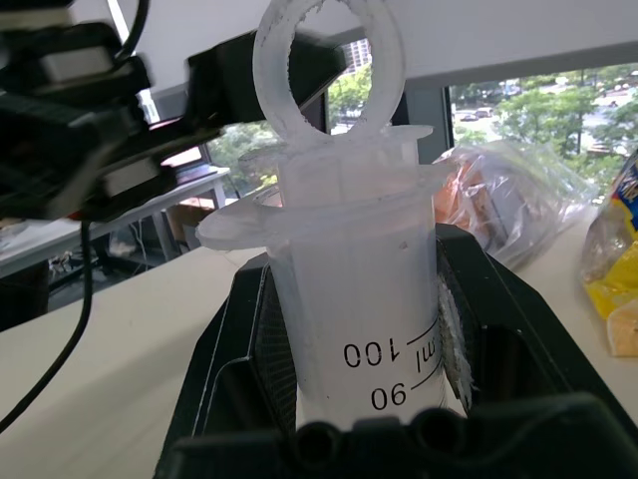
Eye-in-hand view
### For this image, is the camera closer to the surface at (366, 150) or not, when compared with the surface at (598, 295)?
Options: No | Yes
Yes

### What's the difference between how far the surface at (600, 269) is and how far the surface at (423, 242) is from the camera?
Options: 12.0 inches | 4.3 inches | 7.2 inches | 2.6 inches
7.2 inches

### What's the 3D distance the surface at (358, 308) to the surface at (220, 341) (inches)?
1.0 inches

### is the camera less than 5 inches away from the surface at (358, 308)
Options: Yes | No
Yes

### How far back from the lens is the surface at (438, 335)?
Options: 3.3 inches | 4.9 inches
3.3 inches

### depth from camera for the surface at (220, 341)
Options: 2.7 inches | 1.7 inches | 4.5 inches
2.7 inches

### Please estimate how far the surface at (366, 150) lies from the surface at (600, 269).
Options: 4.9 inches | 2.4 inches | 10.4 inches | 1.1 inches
10.4 inches

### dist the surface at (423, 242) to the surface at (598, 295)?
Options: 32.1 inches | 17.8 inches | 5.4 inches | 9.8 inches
9.8 inches

